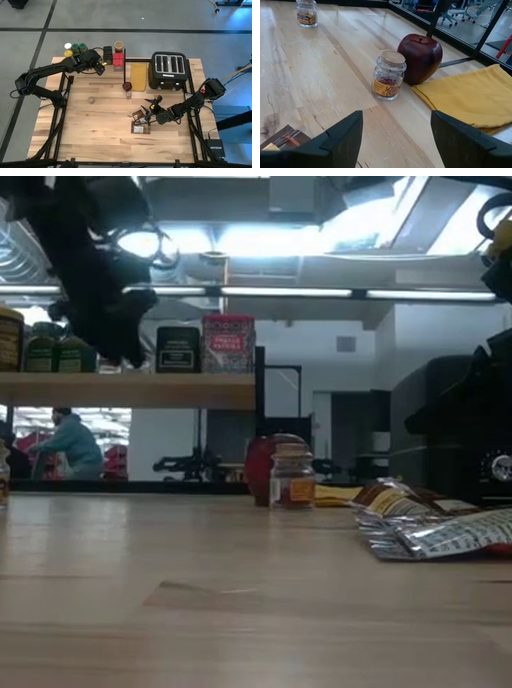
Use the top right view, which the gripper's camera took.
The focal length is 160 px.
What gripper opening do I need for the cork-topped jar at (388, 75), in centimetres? around 3.9 centimetres
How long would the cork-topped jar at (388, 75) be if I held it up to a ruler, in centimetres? around 6.6 centimetres
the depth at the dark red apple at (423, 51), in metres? around 0.222 metres
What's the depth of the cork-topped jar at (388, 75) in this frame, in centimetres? around 20.5 centimetres
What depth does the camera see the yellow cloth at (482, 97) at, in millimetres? around 270 millimetres
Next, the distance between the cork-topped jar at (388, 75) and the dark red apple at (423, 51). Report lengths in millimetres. around 61 millimetres
